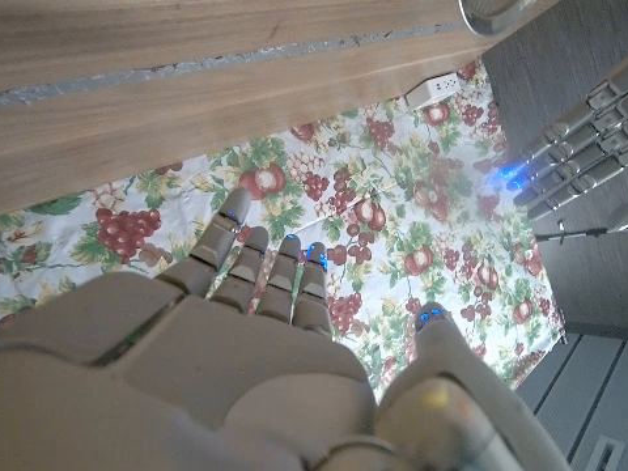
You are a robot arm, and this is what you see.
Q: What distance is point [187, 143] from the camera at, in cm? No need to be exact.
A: 45
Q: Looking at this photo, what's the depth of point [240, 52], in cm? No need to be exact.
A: 29
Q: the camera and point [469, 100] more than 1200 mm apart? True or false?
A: False.
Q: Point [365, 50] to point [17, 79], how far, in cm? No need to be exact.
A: 38
